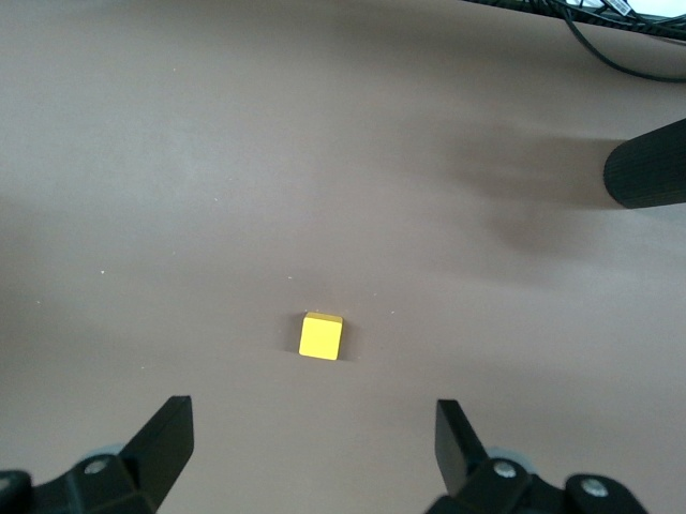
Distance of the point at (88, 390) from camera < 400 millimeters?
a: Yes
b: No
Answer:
b
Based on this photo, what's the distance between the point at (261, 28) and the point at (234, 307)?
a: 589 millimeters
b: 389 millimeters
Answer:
b
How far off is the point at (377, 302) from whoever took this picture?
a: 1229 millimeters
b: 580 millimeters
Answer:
b
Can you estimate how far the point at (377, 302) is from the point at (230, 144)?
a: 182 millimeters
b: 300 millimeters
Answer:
b
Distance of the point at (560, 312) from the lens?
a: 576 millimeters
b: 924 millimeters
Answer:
a
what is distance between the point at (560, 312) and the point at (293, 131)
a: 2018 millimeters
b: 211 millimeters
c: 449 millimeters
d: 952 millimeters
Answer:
c
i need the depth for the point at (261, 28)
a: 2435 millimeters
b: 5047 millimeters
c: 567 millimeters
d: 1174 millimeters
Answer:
c
